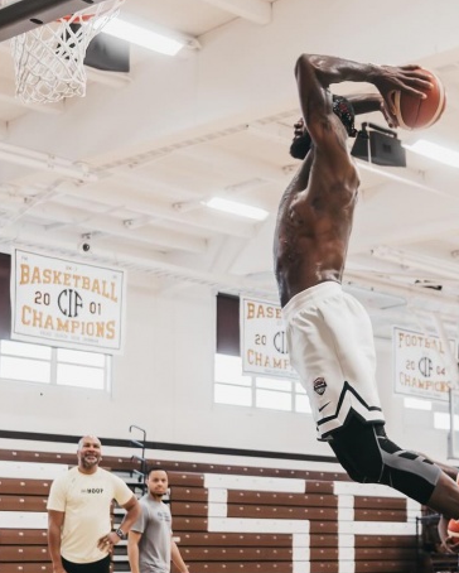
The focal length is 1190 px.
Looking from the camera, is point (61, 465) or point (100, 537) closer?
point (100, 537)

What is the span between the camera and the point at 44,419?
1908 centimetres

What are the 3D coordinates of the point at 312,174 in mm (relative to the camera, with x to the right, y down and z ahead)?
(355, -477, 5104)

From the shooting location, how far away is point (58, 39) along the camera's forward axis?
7962 millimetres

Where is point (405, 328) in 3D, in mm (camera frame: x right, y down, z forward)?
(3299, 791, 22087)

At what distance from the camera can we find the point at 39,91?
30.5 feet

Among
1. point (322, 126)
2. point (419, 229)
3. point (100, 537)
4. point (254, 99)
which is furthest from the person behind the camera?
point (419, 229)

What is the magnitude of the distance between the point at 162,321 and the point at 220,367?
1543 millimetres

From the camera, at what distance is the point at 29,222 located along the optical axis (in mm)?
19227

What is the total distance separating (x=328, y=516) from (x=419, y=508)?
8.57ft

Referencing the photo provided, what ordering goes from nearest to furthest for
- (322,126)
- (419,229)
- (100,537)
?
(322,126)
(100,537)
(419,229)

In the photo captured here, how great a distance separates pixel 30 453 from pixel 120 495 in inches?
383

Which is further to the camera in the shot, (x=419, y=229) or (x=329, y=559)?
(x=329, y=559)

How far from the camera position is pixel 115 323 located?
16.2 meters

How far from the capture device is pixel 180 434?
819 inches

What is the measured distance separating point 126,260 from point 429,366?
224 inches

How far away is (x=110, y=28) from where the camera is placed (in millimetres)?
11854

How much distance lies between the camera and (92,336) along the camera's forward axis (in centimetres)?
1593

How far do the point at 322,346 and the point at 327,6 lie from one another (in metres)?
6.87

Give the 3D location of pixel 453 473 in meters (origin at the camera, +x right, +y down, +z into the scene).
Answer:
(1.23, 1.03, 6.44)

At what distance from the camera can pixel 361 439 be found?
4938 millimetres

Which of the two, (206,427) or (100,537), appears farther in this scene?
(206,427)

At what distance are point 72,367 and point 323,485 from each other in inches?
224
